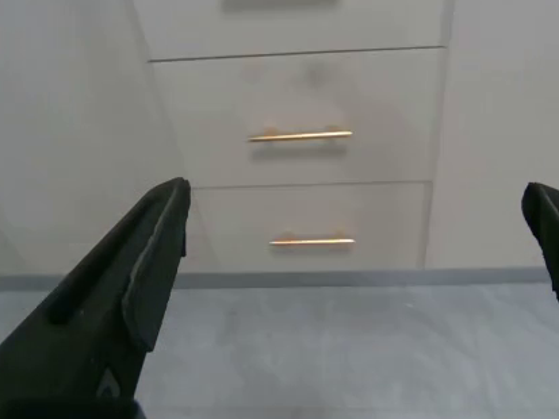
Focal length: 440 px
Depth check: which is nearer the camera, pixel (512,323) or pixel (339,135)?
That would be pixel (339,135).

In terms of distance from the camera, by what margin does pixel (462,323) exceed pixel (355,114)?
Pixel (462,323) is 210 mm farther back.

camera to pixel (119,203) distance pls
Pixel (119,203) sits about 839 mm away.

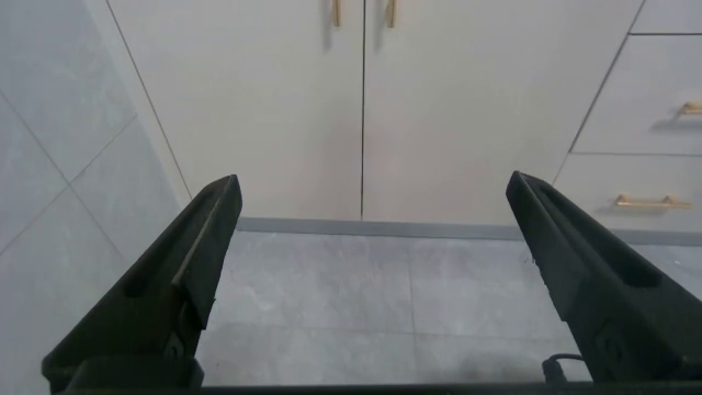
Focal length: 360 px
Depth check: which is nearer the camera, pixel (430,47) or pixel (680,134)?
That would be pixel (430,47).

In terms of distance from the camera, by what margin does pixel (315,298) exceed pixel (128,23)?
Pixel (315,298) is 293 mm farther back.

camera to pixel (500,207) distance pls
Pixel (500,207) sits about 846 mm away.

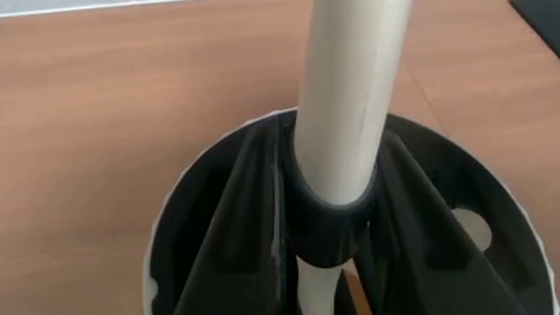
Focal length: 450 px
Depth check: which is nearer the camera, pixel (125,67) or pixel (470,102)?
That would be pixel (470,102).

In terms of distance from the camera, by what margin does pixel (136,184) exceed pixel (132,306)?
Pixel (136,184) is 70 mm farther back.

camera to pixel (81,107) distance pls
Pixel (81,107) sits about 475 mm away.

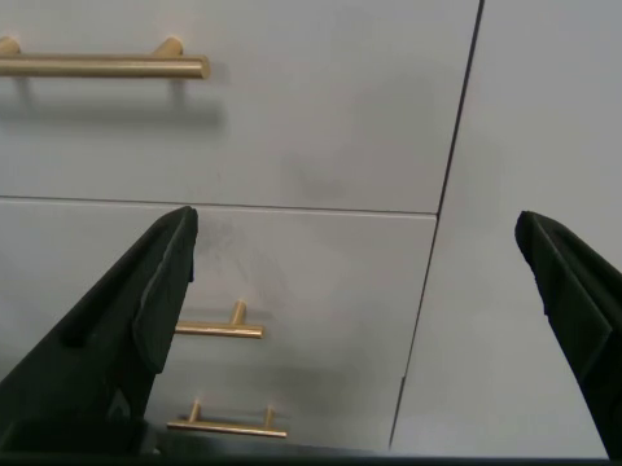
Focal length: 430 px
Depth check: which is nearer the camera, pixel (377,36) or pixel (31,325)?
That would be pixel (377,36).

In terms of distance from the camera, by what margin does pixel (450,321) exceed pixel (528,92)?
Pixel (450,321) is 158 mm farther back.

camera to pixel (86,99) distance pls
Pixel (86,99) sits about 245 mm away.

